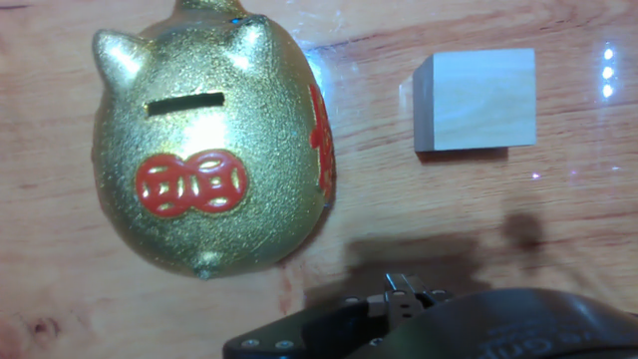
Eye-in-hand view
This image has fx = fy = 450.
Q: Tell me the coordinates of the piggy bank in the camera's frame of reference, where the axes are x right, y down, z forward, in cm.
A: (-5.1, -1.0, 20.5)
